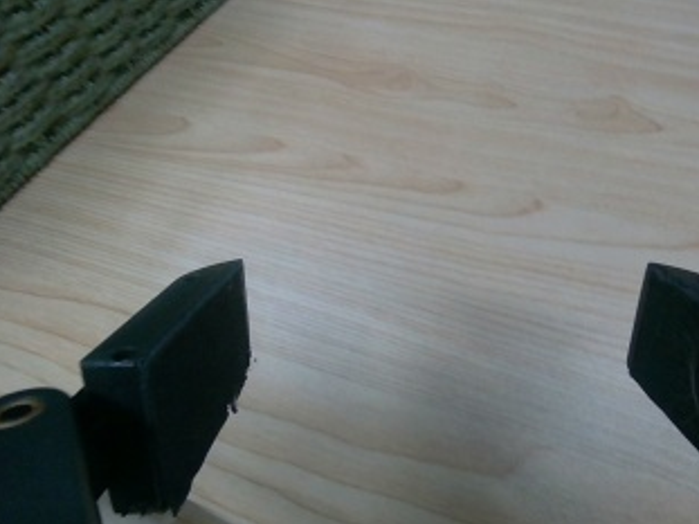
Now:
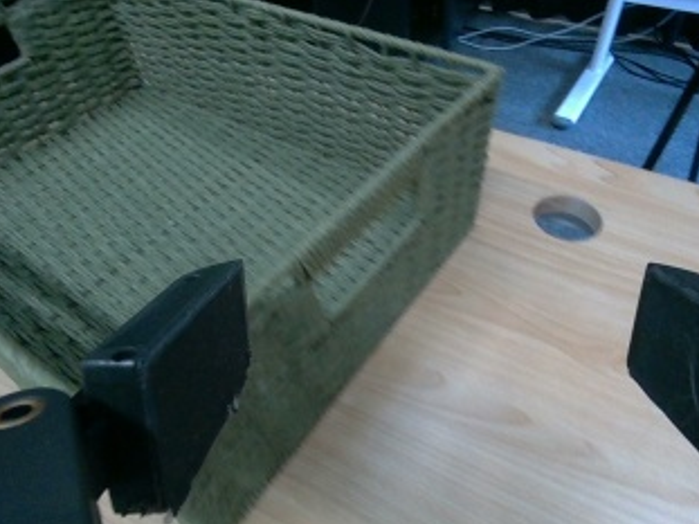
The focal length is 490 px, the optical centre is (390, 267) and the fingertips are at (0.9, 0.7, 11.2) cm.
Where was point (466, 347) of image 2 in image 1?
[219, 91]
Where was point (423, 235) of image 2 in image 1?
out of view
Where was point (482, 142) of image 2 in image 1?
out of view
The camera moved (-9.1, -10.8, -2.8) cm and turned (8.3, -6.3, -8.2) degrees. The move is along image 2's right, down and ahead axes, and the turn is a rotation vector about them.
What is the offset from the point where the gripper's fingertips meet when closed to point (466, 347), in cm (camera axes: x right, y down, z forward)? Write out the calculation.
Match in image 1: (219, 91)
Lens distortion: small
Without the rotation = (219, 91) rotated by (-8.3, 6.3, 8.2) degrees = (303, 154)
Shift in y = 154 - 347 = -193 px
Pixels from centre = 154 - 267 = -113 px
Depth = (focal length * move down - pixels from centre * move ahead) / shift = (490 * (-10.8) - (-113) * (-2.8)) / (-193) = (-5292 - 316.4) / (-193) = -5608.4 / (-193) = 29.1 cm
Right of the camera = (x - centre x) * depth / focal length = (466 - 390) * 29.1 / 490 = 4.5 cm
Down from the camera = (y - centre y) * depth / focal length = (347 - 267) * 29.1 / 490 = 4.8 cm
Offset = (right, down, depth) - fingertips = (4.5, 4.8, 29.1) - (0.9, 0.7, 11.2) = (3.6, 4.1, 17.9) cm
Between the fingers? no
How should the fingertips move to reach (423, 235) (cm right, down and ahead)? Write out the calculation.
Match in image 1: out of view, so can't triangulate
Estimated depth: about 27.5 cm
Right of the camera = (x - centre x) * depth / focal length = (423 - 390) * 27.5 / 490 = 1.9 cm
Down from the camera = (y - centre y) * depth / focal length = (235 - 267) * 27.5 / 490 = -1.8 cm
Offset = (right, down, depth) - fingertips = (1.9, -1.8, 27.5) - (0.9, 0.7, 11.2) = (1.0, -2.5, 16.3) cm
Between the fingers? no
